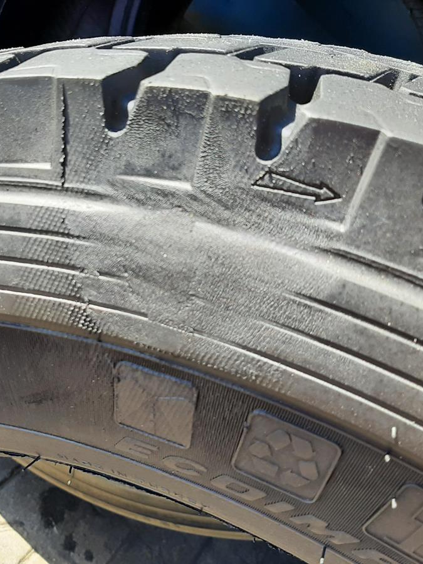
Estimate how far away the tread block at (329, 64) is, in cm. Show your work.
Edge pixels: (265, 53), (388, 68)
Actual span ≈ 5.2 cm
Span in the image = √((388 − 265)² + (68 − 53)²) = 124 px
Focal length ≈ 560 px
Distance from the camera = focal length × actual span / span in the image = 560 × 5.2 / 124 = 23.5 cm
